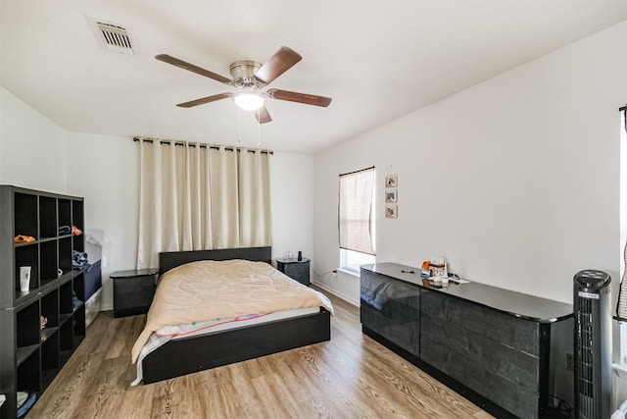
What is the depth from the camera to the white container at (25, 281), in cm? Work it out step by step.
Edge pixels: (25, 265), (25, 293)
Physical size parallel to the image plane ~ 20.9 cm
Size in pixels = 293 - 265 = 28 px
Focal length ~ 280 px
Distance = focal length * physical size / size in pixels = 280 * 20.9 / 28 = 209.0 cm
